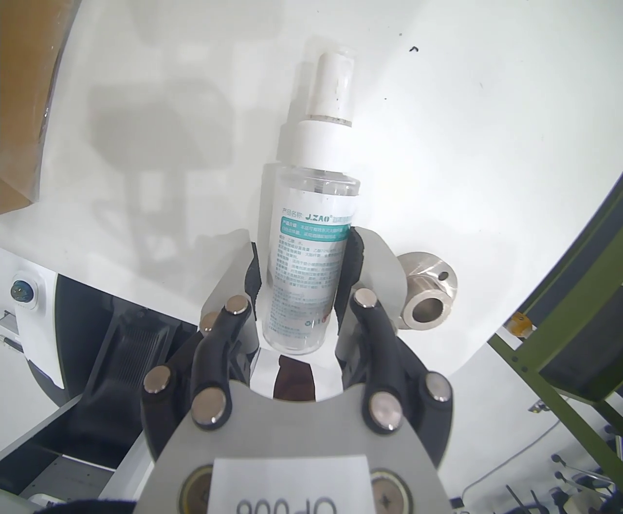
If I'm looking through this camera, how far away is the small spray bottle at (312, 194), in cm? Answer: The small spray bottle at (312, 194) sits about 9.9 centimeters away.
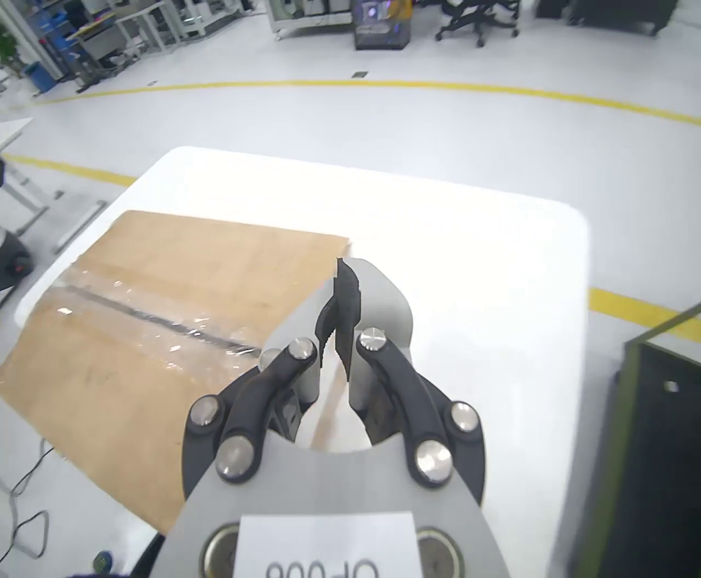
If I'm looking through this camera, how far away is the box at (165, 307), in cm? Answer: The box at (165, 307) sits about 23.4 centimeters away.
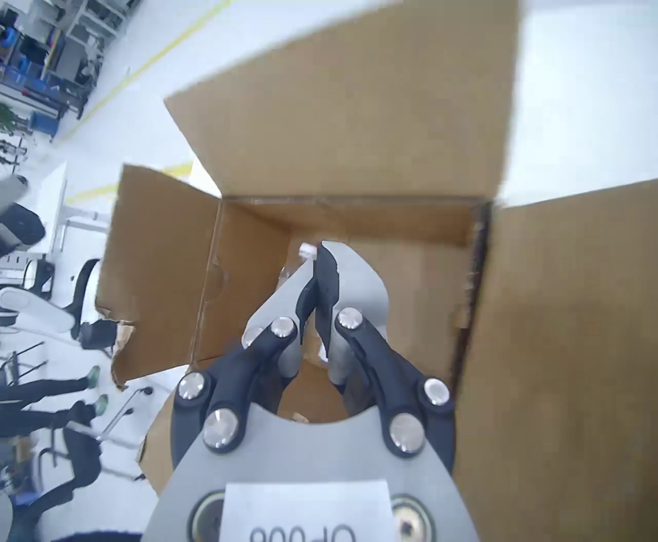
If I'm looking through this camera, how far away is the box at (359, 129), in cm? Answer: The box at (359, 129) sits about 17.4 centimeters away.
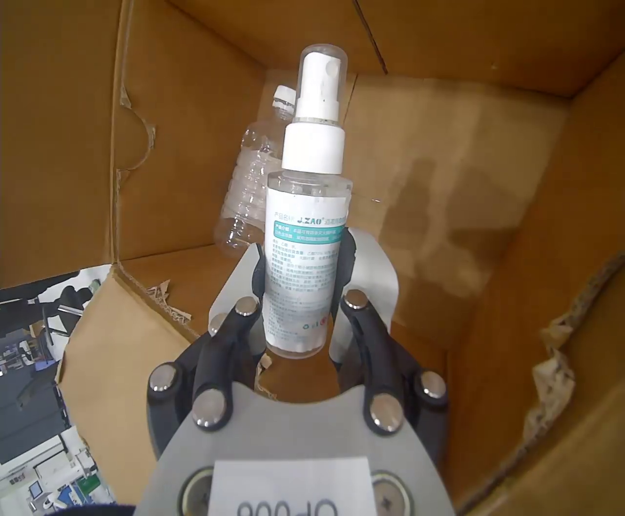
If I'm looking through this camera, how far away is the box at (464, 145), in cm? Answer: The box at (464, 145) sits about 18.1 centimeters away.
